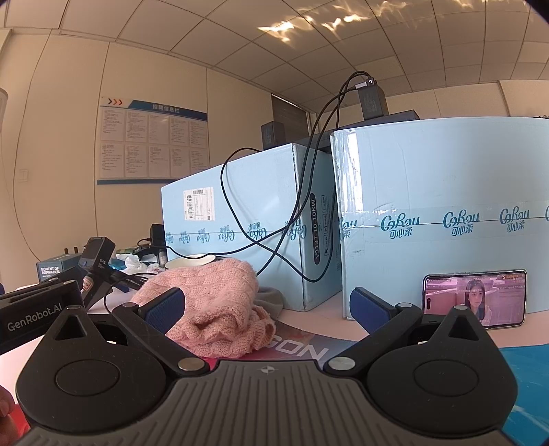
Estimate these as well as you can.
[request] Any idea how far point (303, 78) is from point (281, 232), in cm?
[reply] 333.3 cm
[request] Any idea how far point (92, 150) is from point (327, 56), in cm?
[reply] 266.7 cm
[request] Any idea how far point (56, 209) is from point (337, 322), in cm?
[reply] 200.4 cm
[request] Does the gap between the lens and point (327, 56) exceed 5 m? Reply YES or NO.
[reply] NO
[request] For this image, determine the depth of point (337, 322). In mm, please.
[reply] 357 mm
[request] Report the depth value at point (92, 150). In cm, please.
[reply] 165.9 cm
